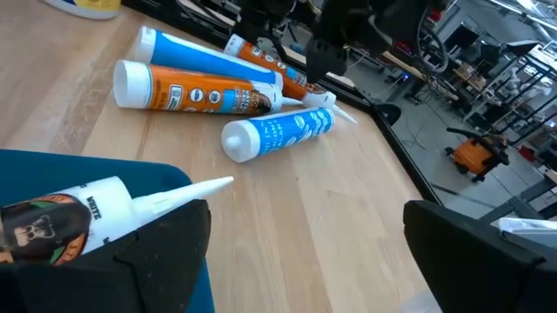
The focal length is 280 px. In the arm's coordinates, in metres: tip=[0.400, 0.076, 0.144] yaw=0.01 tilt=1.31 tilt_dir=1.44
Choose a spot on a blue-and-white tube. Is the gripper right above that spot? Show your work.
Blue-and-white tube: pixel (161, 49)
Spot straight below the gripper: below the image
Offset right in the image ≈ -0.130 m
Offset up in the image ≈ 0.290 m
Image right, in the arm's axes = (cos(yaw), sin(yaw)) = (cos(0.01), sin(0.01)) = (1.000, 0.010)
Image up, in the arm's axes = (-sin(yaw), cos(yaw)) = (-0.010, 1.000)
Move = offset right × image right + offset up × image up = -0.130 × (1.000, 0.010) + 0.290 × (-0.010, 1.000) = (-0.133, 0.289) m
Goal = tip + move = (0.400, 0.076) + (-0.133, 0.289) = (0.267, 0.365) m
Distance to move = √((-0.133)² + 0.289²) = 0.318 m
Lined up (within 0.02 m)? 0.318 ≥ 0.02, so no
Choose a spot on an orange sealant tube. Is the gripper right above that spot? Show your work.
Orange sealant tube: pixel (153, 87)
Spot straight below the gripper: below the image
Offset right in the image ≈ -0.108 m
Offset up in the image ≈ 0.202 m
Image right, in the arm's axes = (cos(yaw), sin(yaw)) = (cos(0.01), sin(0.01)) = (1.000, 0.010)
Image up, in the arm's axes = (-sin(yaw), cos(yaw)) = (-0.010, 1.000)
Move = offset right × image right + offset up × image up = -0.108 × (1.000, 0.010) + 0.202 × (-0.010, 1.000) = (-0.110, 0.201) m
Goal = tip + move = (0.400, 0.076) + (-0.110, 0.201) = (0.290, 0.277) m
Distance to move = √((-0.110)² + 0.201²) = 0.229 m
Lined up (within 0.02 m)? 0.229 ≥ 0.02, so no
